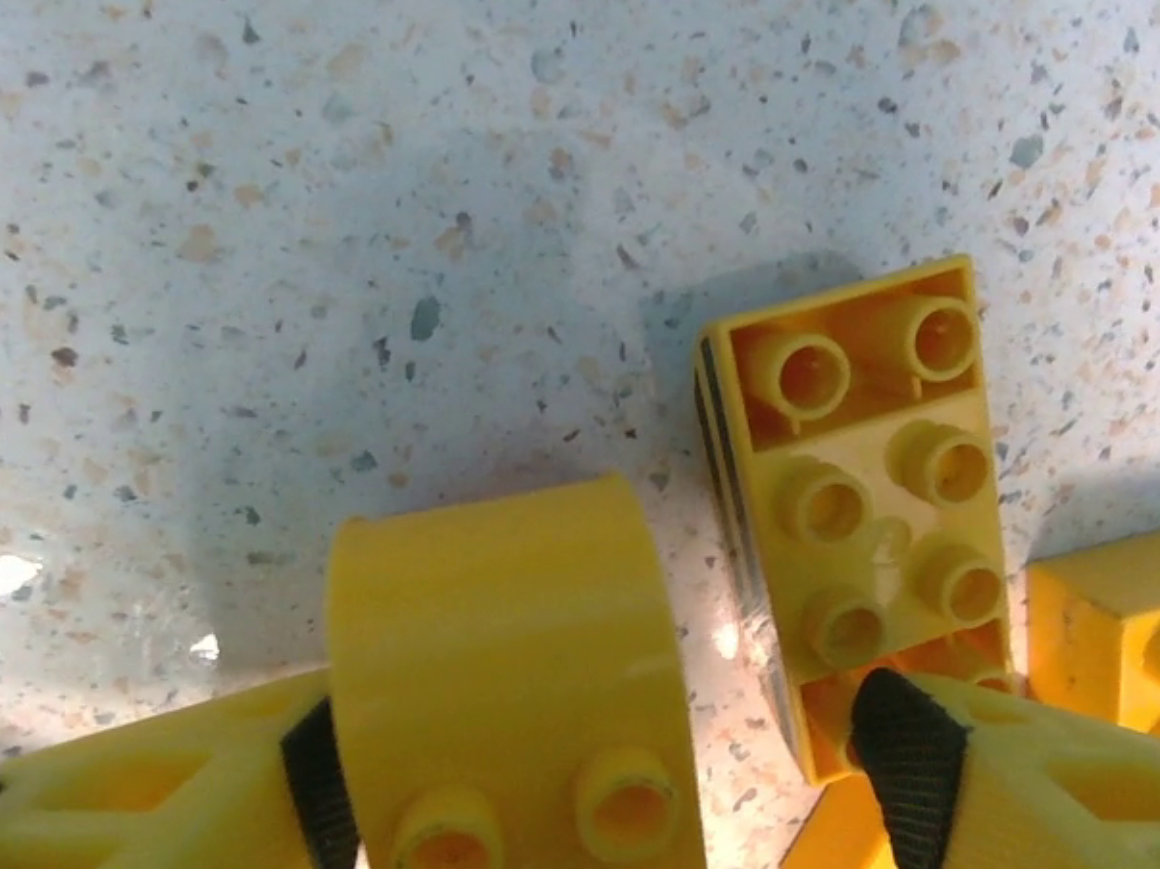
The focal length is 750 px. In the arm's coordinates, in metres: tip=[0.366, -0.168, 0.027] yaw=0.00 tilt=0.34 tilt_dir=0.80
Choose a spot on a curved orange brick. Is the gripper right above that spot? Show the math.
Curved orange brick: pixel (499, 687)
Going straight down, the gripper lands at: (623, 708)
Offset right in the picture ≈ -0.016 m
Offset up in the picture ≈ 0.017 m
Picture right, in the arm's axes = (cos(yaw), sin(yaw)) = (cos(0.00), sin(0.00)) = (1.000, 0.000)
Picture up, in the arm's axes = (-sin(yaw), cos(yaw)) = (0.000, 1.000)
Move = offset right * picture right + offset up * picture up = -0.016 * (1.000, 0.000) + 0.017 * (0.000, 1.000) = (-0.016, 0.017) m
New position = tip + move = (0.366, -0.168) + (-0.016, 0.017) = (0.350, -0.151) m
Length of the move = sqrt((-0.016)^2 + 0.017^2) = 0.023 m
Lined up (within 0.02 m)? 0.023 >= 0.02, so no
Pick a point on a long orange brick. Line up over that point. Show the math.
Long orange brick: pixel (864, 491)
Going straight down, the gripper lands at: (623, 708)
Offset right in the picture ≈ 0.027 m
Offset up in the picture ≈ 0.028 m
Picture right, in the arm's axes = (cos(yaw), sin(yaw)) = (cos(0.00), sin(0.00)) = (1.000, 0.000)
Picture up, in the arm's axes = (-sin(yaw), cos(yaw)) = (0.000, 1.000)
Move = offset right * picture right + offset up * picture up = 0.027 * (1.000, 0.000) + 0.028 * (0.000, 1.000) = (0.027, 0.028) m
New position = tip + move = (0.366, -0.168) + (0.027, 0.028) = (0.393, -0.140) m
Length of the move = sqrt(0.027^2 + 0.028^2) = 0.039 m
Already lined up (within 0.02 m)? 0.039 >= 0.02, so no
